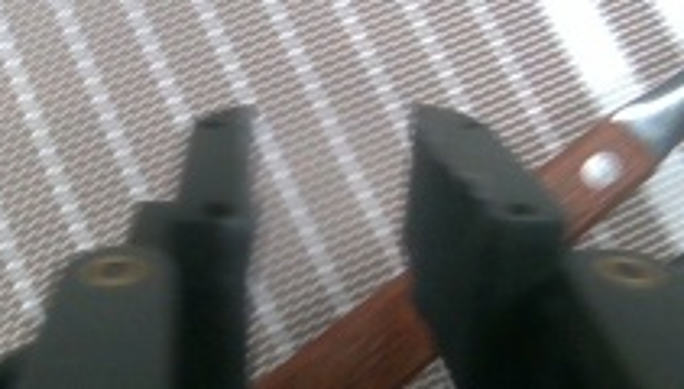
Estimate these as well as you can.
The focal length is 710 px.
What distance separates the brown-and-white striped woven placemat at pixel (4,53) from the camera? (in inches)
5.1
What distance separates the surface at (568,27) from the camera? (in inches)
5.8
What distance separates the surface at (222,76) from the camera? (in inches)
5.3
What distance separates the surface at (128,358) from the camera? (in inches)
2.5
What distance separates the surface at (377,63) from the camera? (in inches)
5.5
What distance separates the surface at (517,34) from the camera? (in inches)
5.7
